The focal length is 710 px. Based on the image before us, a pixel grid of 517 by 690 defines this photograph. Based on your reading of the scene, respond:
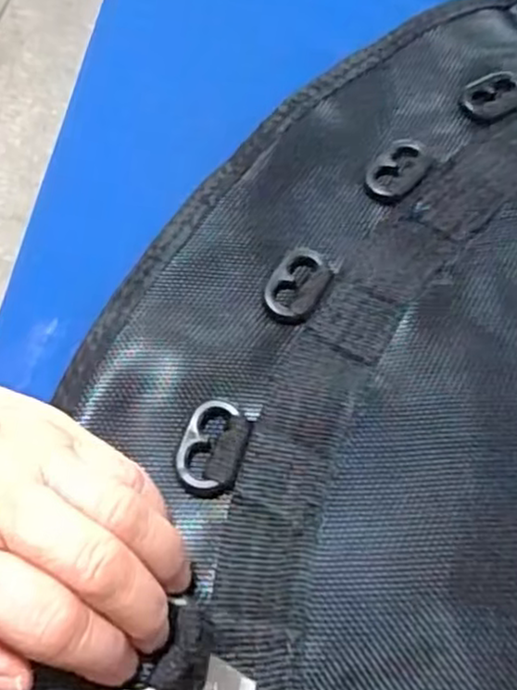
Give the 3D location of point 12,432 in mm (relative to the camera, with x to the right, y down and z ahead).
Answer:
(-92, 32, 260)

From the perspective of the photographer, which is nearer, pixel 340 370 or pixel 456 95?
pixel 340 370

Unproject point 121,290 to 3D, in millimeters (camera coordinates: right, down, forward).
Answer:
(-67, -27, 336)

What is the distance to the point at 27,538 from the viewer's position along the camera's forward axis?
23.8 cm

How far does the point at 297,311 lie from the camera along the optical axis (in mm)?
341

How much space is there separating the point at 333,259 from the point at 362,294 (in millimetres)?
23

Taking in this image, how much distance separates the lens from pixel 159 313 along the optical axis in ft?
1.098

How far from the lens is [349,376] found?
331 millimetres

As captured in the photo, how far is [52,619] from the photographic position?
0.234m

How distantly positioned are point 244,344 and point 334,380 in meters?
0.044

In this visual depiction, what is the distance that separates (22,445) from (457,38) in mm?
344

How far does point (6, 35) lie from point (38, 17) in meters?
0.087

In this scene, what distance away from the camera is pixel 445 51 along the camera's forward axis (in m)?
0.414

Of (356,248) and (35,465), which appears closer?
(35,465)

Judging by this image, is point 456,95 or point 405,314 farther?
point 456,95

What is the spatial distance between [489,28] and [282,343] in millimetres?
256

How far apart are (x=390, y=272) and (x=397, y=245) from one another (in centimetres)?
1.7

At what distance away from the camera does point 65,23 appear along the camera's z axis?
1437 millimetres

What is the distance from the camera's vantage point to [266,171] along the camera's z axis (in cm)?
36.8

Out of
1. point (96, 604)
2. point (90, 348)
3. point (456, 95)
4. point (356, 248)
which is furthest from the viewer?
point (456, 95)

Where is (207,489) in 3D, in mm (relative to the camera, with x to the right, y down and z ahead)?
(-23, 57, 302)

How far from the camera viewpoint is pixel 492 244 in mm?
364

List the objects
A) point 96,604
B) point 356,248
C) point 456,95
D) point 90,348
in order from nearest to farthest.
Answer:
point 96,604, point 90,348, point 356,248, point 456,95
